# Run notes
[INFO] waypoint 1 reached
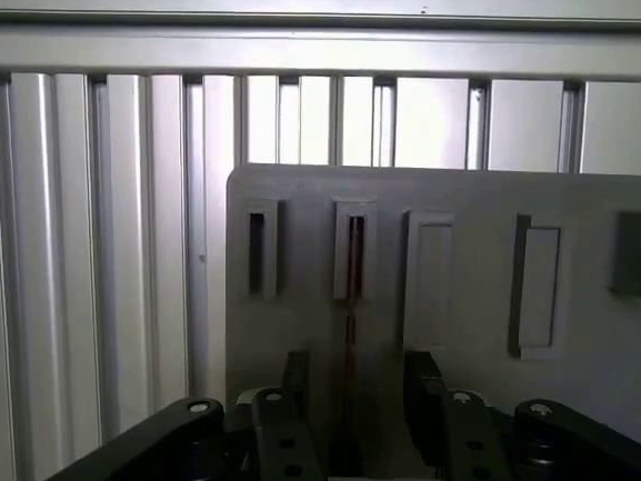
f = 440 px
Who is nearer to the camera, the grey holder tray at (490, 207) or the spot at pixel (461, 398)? spot at pixel (461, 398)
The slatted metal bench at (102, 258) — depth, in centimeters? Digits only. 19.0
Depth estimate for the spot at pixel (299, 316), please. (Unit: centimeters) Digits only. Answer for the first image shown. 18.0
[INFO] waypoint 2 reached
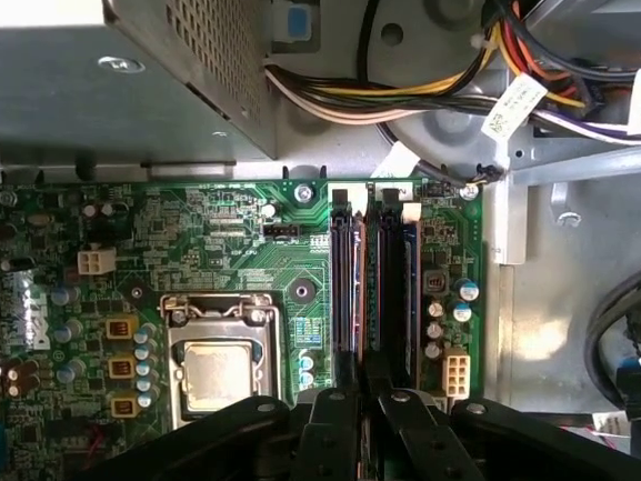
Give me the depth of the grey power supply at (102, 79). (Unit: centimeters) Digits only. 7.2
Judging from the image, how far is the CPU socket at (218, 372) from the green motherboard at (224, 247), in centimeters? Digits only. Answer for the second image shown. 5.6
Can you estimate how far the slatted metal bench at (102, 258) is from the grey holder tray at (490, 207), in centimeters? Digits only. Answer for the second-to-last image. 16.5
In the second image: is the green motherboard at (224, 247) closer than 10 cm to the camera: no
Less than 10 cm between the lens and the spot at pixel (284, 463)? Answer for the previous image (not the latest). yes
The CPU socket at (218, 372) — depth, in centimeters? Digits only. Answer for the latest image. 19.6
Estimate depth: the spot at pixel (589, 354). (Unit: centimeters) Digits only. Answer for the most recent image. 20.6
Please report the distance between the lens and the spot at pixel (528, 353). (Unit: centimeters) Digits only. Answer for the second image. 21.4
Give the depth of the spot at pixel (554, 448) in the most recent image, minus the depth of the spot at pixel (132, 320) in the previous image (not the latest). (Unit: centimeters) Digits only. -10.4
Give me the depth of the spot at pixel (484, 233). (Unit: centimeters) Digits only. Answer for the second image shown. 20.1
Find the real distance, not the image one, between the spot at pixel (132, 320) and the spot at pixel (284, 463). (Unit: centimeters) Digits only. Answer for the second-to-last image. 13.5
